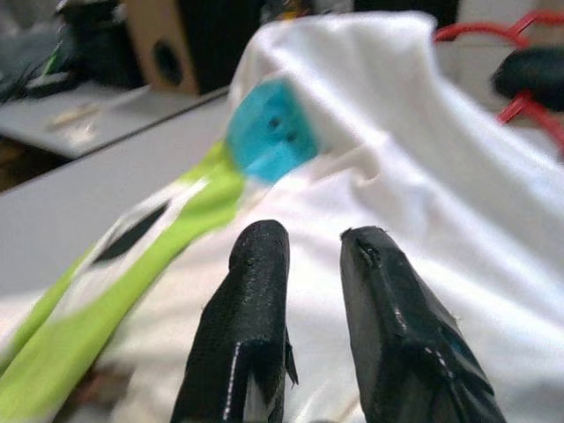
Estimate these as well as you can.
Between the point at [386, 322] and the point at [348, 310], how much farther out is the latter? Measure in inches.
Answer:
1.0 inches
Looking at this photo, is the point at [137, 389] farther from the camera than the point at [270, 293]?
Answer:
yep
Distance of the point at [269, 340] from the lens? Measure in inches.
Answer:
2.3 inches
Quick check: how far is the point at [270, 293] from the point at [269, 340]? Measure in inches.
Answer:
0.4 inches
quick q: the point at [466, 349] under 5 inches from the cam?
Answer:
yep
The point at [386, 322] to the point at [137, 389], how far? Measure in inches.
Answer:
6.6 inches
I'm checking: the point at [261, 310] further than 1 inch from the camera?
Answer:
yep
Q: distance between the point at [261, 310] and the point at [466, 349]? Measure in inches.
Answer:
1.4 inches
